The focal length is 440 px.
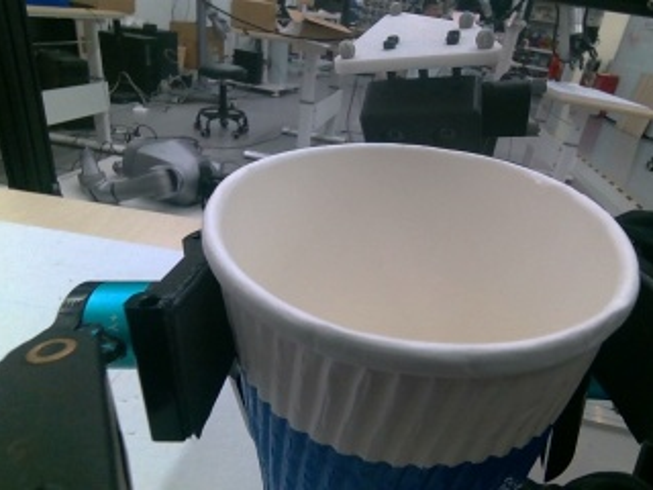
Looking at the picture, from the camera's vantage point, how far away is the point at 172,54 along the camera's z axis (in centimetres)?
366.3

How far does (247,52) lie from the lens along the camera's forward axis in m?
3.719

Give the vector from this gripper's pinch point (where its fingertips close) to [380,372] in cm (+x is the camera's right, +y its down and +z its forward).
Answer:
(-1.2, 0.8, -5.9)

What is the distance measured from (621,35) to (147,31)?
4.027 meters

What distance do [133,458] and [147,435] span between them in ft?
0.051

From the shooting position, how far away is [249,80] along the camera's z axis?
383.3 cm

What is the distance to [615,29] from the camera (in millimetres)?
3738

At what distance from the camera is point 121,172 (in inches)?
79.54

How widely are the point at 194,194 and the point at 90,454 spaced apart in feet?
6.484

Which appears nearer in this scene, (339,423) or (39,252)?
(339,423)

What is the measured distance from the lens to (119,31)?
3.467 m

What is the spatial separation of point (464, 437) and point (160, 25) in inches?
171.22

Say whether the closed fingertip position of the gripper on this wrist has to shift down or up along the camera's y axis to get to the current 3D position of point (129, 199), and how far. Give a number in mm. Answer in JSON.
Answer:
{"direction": "up", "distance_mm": 196}

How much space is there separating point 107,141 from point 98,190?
827 mm

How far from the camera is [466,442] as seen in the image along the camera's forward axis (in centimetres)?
6.1

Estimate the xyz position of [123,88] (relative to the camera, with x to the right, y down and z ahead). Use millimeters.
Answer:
(-1582, -1224, 3586)

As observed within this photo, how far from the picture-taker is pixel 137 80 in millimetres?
3593

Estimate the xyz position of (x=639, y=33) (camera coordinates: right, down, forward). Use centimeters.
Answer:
(267.9, -181.1, 355.8)

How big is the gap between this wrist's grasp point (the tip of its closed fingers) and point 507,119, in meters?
0.084

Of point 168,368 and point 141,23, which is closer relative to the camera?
point 168,368

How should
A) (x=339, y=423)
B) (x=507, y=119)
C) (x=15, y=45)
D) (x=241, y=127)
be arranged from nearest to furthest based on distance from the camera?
(x=339, y=423) < (x=507, y=119) < (x=15, y=45) < (x=241, y=127)

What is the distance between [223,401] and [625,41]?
4739 mm

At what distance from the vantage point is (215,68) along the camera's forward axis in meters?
3.288

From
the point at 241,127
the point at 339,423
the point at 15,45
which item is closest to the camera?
the point at 339,423

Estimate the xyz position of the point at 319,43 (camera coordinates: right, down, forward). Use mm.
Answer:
(-34, -1066, 2350)

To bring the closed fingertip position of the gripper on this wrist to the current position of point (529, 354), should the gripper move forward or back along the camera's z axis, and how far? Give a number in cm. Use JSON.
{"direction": "back", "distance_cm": 6.0}

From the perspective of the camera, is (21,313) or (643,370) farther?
(21,313)
